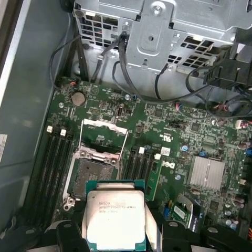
For the finned heatsink at (208, 173), the width is five centimetres.
Looking through the camera, the finned heatsink at (208, 173) is about thirty centimetres away.
From the look of it, the cpu cover at (103, 133) is thirty-one centimetres from the camera.
The direct distance between the cpu cover at (103, 133) and the finned heatsink at (208, 173) works out to sixteen centimetres.
